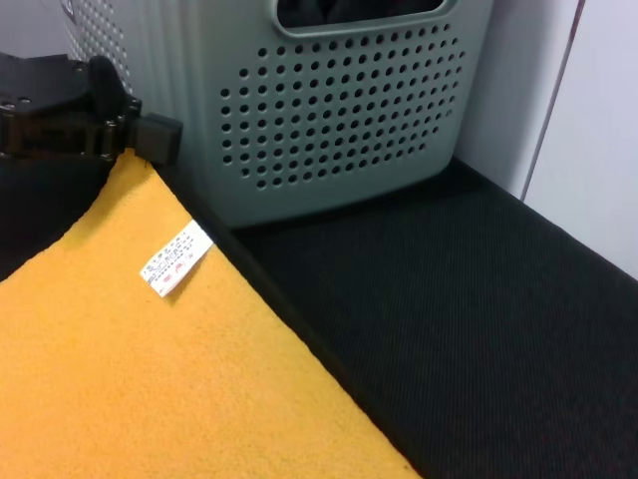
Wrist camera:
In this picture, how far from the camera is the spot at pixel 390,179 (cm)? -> About 41.5 centimetres.
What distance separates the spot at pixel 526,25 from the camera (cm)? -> About 38.7 centimetres.
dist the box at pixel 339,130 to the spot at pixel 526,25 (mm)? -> About 140 millimetres.
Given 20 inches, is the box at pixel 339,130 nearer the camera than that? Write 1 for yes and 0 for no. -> 1
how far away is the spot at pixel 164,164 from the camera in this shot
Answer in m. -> About 0.291 metres.
